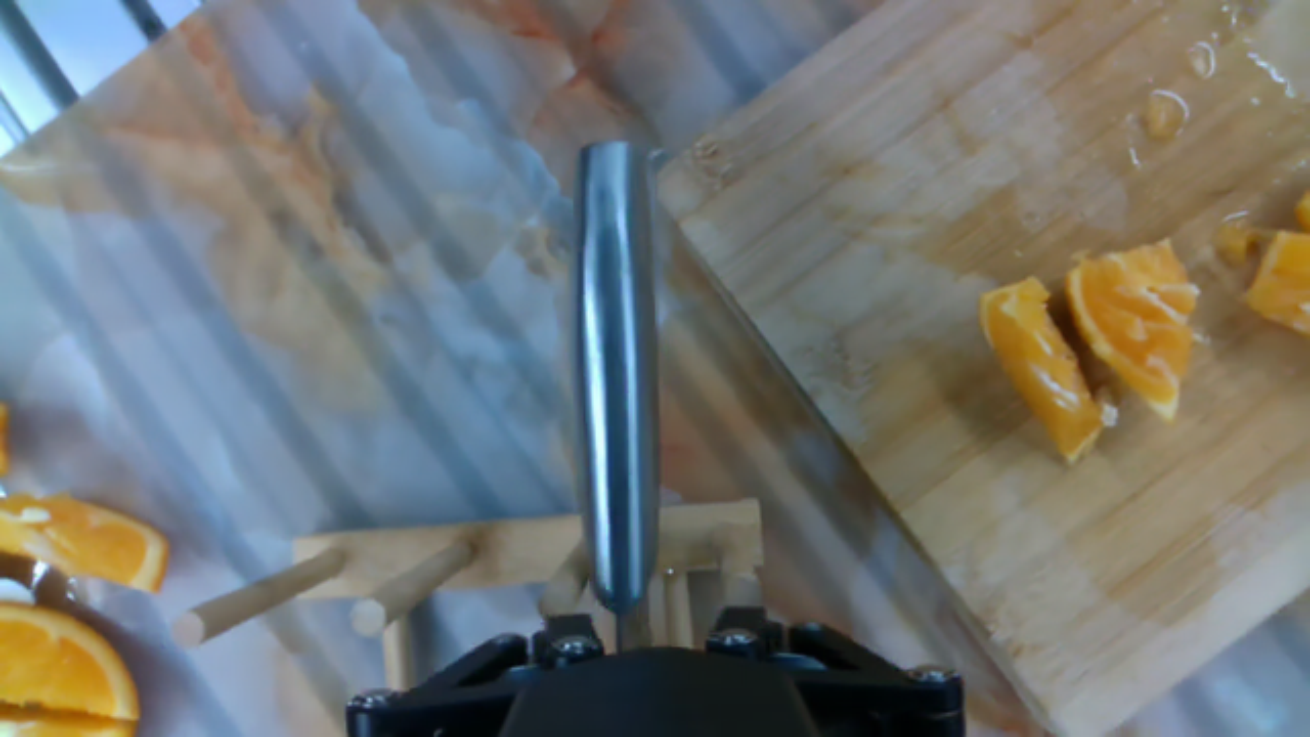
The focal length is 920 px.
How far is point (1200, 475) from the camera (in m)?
0.300
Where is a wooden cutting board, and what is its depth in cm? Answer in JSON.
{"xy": [948, 160], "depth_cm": 30.3}
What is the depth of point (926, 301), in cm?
30.1
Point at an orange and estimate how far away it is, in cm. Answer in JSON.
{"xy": [1038, 361], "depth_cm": 28.1}
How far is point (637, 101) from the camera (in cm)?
32.1
